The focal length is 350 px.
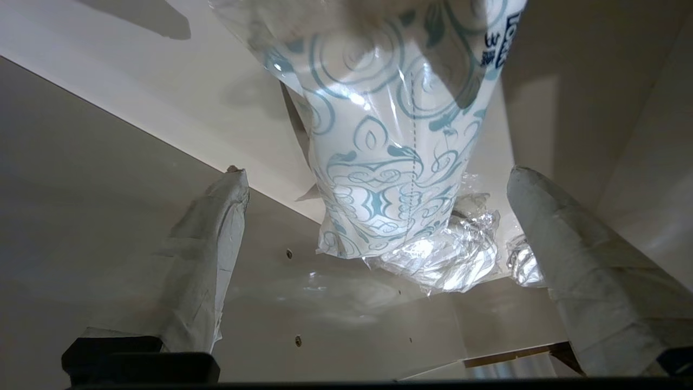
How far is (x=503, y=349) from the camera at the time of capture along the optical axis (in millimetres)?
722

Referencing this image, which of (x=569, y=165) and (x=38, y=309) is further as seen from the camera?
(x=569, y=165)

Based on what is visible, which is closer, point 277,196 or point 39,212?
point 39,212

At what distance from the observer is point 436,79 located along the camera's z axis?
0.126 metres

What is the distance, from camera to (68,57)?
0.521 ft

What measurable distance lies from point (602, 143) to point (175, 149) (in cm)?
34.4

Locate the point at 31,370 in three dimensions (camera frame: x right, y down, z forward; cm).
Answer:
(-11.4, 6.2, 12.7)

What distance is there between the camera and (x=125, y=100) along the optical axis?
183 millimetres

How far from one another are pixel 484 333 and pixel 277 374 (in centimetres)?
64.3

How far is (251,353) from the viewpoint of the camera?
222 millimetres

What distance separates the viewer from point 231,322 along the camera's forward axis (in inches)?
8.57

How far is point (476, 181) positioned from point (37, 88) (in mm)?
326

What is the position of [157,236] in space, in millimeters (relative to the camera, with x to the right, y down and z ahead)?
(-104, 20, 193)

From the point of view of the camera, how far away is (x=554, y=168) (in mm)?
340

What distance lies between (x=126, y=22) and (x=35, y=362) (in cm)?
14.0

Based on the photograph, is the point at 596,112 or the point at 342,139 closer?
the point at 342,139

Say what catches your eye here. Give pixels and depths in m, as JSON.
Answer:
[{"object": "tissue pack", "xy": [390, 163], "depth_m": 0.154}]

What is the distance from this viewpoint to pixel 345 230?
232 millimetres
